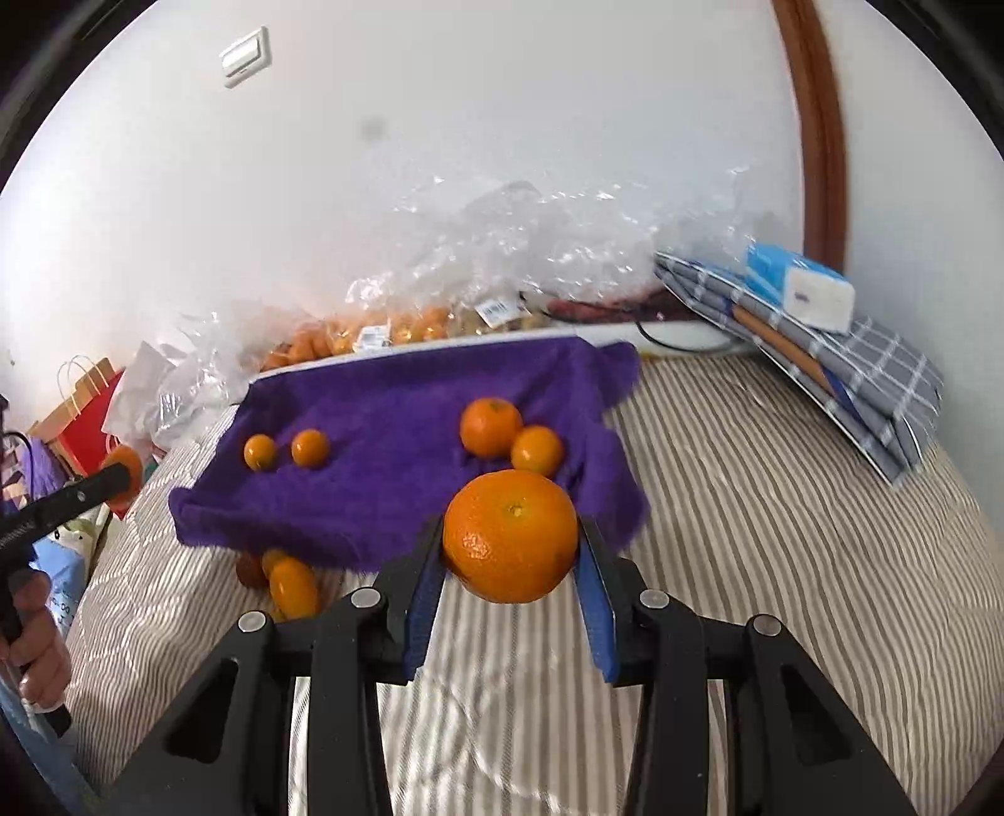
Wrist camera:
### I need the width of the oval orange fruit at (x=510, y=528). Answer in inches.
1.5in

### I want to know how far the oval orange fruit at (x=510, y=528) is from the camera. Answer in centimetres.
9.9cm

